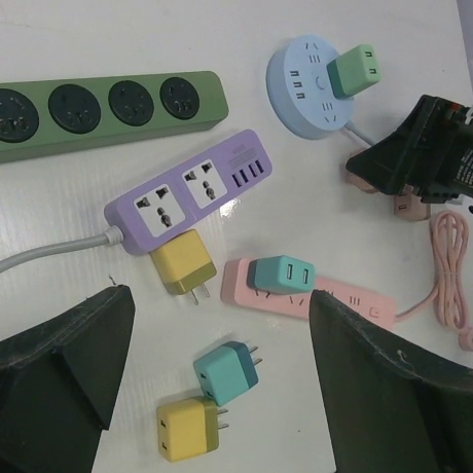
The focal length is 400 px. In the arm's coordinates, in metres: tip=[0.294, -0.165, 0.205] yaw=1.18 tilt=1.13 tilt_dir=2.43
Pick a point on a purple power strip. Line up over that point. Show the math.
Purple power strip: at (156, 211)
Going straight down, the gripper lands at: (88, 298)
Error right in the image ≈ 0.043 m
Error up in the image ≈ 0.071 m
Image right, in the arm's axes = (cos(yaw), sin(yaw)) = (cos(1.18), sin(1.18)) = (0.381, 0.925)
Image up, in the arm's axes = (-sin(yaw), cos(yaw)) = (-0.925, 0.381)
Move = error right * image right + error up * image up = 0.043 * (0.381, 0.925) + 0.071 * (-0.925, 0.381) = (-0.049, 0.067) m
Target = tip + move = (0.294, -0.165) + (-0.049, 0.067) = (0.245, -0.098) m
Length of the move = sqrt((-0.049)^2 + 0.067^2) = 0.083 m
Lined up already (within 0.02 m)? 0.083 >= 0.02, so no
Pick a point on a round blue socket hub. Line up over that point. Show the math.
Round blue socket hub: at (306, 107)
Going straight down, the gripper lands at: (88, 298)
Error right in the image ≈ 0.204 m
Error up in the image ≈ 0.204 m
Image right, in the arm's axes = (cos(yaw), sin(yaw)) = (cos(1.18), sin(1.18)) = (0.381, 0.925)
Image up, in the arm's axes = (-sin(yaw), cos(yaw)) = (-0.925, 0.381)
Move = error right * image right + error up * image up = 0.204 * (0.381, 0.925) + 0.204 * (-0.925, 0.381) = (-0.111, 0.266) m
Target = tip + move = (0.294, -0.165) + (-0.111, 0.266) = (0.183, 0.101) m
Length of the move = sqrt((-0.111)^2 + 0.266^2) = 0.288 m
Lined up already (within 0.02 m)? 0.288 >= 0.02, so no
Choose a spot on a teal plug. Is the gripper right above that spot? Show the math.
Teal plug: at (282, 275)
Going straight down, the gripper lands at: (88, 298)
Error right in the image ≈ 0.134 m
Error up in the image ≈ 0.022 m
Image right, in the arm's axes = (cos(yaw), sin(yaw)) = (cos(1.18), sin(1.18)) = (0.381, 0.925)
Image up, in the arm's axes = (-sin(yaw), cos(yaw)) = (-0.925, 0.381)
Move = error right * image right + error up * image up = 0.134 * (0.381, 0.925) + 0.022 * (-0.925, 0.381) = (0.031, 0.132) m
Target = tip + move = (0.294, -0.165) + (0.031, 0.132) = (0.325, -0.033) m
Length of the move = sqrt(0.031^2 + 0.132^2) = 0.136 m
Lined up (within 0.02 m)? 0.136 >= 0.02, so no
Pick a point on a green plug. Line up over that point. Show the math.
Green plug: at (355, 72)
Going straight down, the gripper lands at: (88, 298)
Error right in the image ≈ 0.242 m
Error up in the image ≈ 0.241 m
Image right, in the arm's axes = (cos(yaw), sin(yaw)) = (cos(1.18), sin(1.18)) = (0.381, 0.925)
Image up, in the arm's axes = (-sin(yaw), cos(yaw)) = (-0.925, 0.381)
Move = error right * image right + error up * image up = 0.242 * (0.381, 0.925) + 0.241 * (-0.925, 0.381) = (-0.131, 0.316) m
Target = tip + move = (0.294, -0.165) + (-0.131, 0.316) = (0.163, 0.151) m
Length of the move = sqrt((-0.131)^2 + 0.316^2) = 0.342 m
Lined up already (within 0.02 m)? 0.342 >= 0.02, so no
